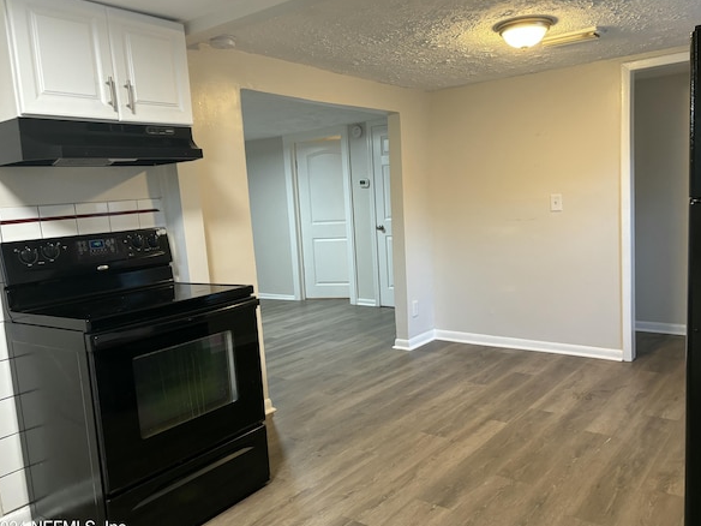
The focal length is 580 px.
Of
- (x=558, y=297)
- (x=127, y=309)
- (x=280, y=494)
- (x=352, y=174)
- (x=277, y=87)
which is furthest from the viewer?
(x=352, y=174)

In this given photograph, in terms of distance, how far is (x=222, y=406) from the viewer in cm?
232

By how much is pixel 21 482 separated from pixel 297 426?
4.34 feet

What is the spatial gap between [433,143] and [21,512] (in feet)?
12.0

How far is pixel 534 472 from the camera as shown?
252 centimetres

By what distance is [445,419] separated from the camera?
3.16 meters

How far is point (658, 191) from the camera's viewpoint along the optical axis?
454cm

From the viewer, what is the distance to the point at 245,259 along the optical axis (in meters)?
3.25

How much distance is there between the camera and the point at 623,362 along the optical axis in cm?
394

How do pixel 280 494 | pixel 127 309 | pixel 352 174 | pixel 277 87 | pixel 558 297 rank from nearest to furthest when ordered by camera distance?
pixel 127 309, pixel 280 494, pixel 277 87, pixel 558 297, pixel 352 174

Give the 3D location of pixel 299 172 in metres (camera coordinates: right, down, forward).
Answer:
(-0.61, -1.09, 6.94)

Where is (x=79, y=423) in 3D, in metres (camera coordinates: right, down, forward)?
(-0.93, 0.55, 2.01)

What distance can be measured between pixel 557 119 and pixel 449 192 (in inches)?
39.1

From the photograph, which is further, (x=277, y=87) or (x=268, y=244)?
(x=268, y=244)

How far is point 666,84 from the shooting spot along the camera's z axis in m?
4.37

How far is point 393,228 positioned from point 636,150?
6.77 feet

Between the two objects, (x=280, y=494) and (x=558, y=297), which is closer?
(x=280, y=494)

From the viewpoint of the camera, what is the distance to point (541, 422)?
305 cm

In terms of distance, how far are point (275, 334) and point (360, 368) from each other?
140cm

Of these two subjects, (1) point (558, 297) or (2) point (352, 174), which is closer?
(1) point (558, 297)

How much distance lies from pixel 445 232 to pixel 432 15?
2.28 m

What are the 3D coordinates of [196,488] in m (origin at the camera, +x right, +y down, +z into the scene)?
(-0.59, 0.87, 2.22)

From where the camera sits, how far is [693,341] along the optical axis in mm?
1610
